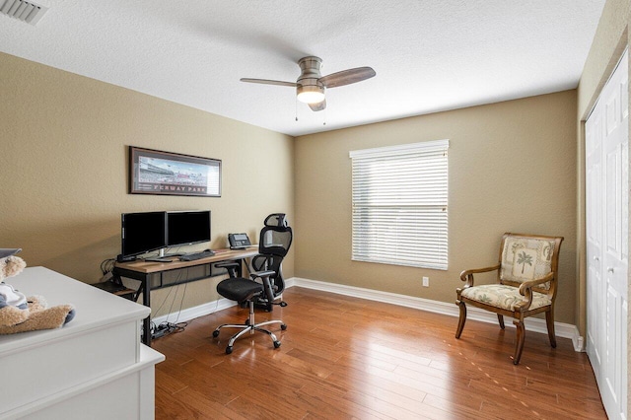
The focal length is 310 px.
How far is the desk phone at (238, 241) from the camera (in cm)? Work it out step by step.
Edges: (228, 241), (250, 241)
Physical size across the line of sight ≈ 29.6 cm
Size in pixels = 250 − 228 = 22 px
Distance from the camera = focal length × physical size / size in pixels = 310 × 29.6 / 22 = 417.1 cm
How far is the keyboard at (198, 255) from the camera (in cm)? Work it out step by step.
Edges: (179, 259), (214, 252)
Physical size across the line of sight ≈ 36.9 cm
Size in pixels = √((214 − 179)² + (259 − 252)²) = 36 px
Distance from the camera = focal length × physical size / size in pixels = 310 × 36.9 / 36 = 317.8 cm
